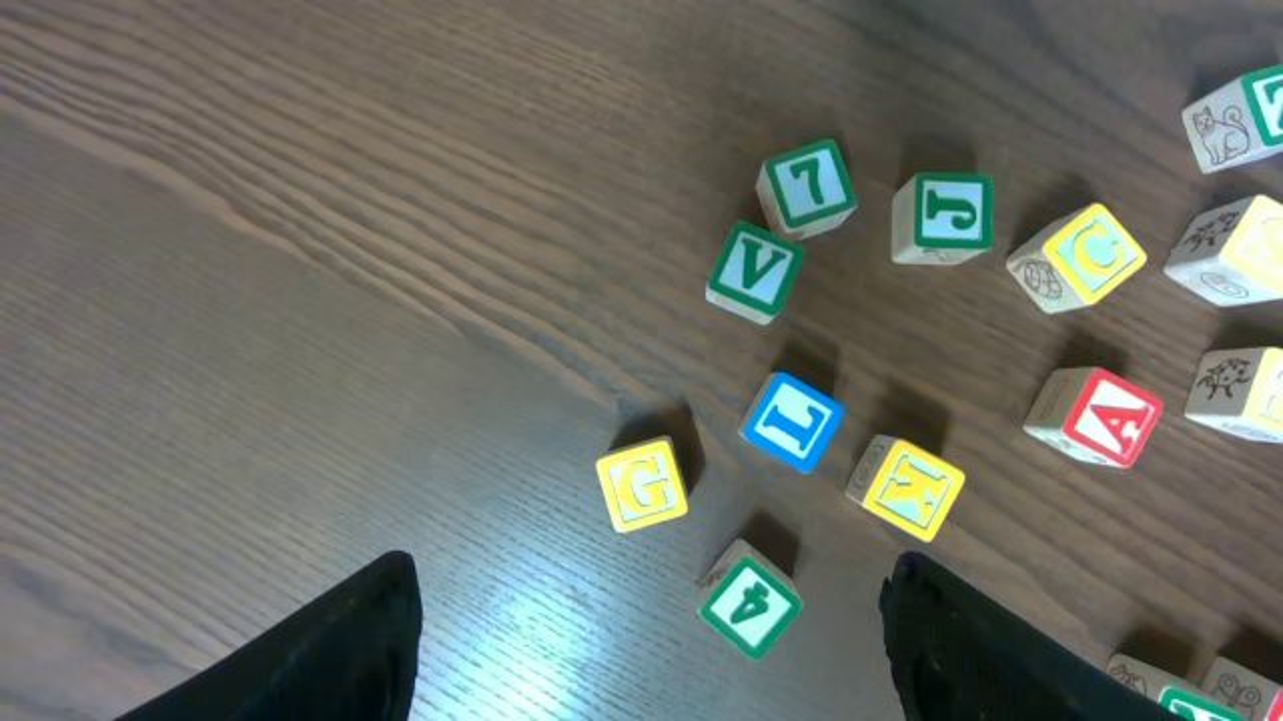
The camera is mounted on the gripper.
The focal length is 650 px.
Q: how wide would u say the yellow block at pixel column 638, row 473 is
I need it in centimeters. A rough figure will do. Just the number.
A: 3
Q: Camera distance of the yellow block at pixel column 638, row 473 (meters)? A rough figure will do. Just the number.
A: 0.25
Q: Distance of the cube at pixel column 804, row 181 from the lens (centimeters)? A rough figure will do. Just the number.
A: 26
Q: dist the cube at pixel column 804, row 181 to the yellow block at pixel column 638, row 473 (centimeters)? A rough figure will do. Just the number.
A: 13
